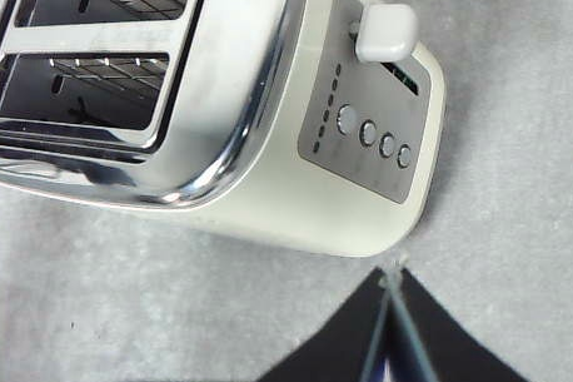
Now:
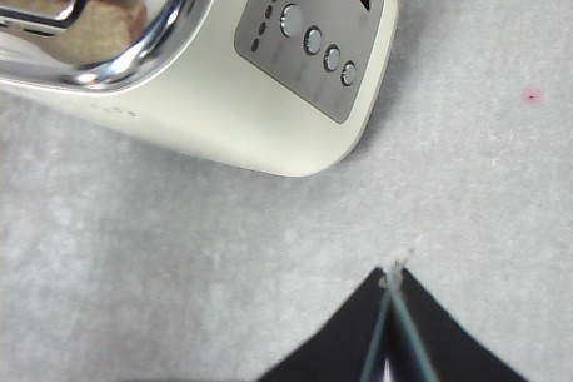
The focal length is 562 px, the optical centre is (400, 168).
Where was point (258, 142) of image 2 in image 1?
[326, 231]
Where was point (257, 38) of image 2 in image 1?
[317, 141]
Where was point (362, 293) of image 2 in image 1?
on the gripper
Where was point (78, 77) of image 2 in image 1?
[164, 197]
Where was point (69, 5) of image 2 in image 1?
[153, 134]
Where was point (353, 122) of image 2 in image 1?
[413, 200]
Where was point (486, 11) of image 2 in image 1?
[530, 79]
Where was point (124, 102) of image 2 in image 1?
[205, 212]
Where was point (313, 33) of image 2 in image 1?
[367, 126]
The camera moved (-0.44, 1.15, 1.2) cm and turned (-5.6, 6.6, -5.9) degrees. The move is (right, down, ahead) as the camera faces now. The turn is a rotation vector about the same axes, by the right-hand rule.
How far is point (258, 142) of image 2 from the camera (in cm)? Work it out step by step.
In image 1: (326, 231)
Lens distortion: small
Without the rotation = (326, 231) rotated by (5.6, -6.6, 5.9) degrees = (256, 165)
Parallax in y = 165 - 142 = 23 px
Pixels from centre = 165 - 168 = -3 px
Depth = (focal length · move down - pixels from centre · move ahead) / parallax = (562 · 1.15 - (-3) · 1.2) / 23 = (646.3 - (-3.6)) / 23 = 649.9 / 23 = 28.3 cm
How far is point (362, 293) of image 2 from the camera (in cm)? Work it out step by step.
In image 1: it moves with the camera, so can't triangulate
Estimated depth ≈ 11.2 cm
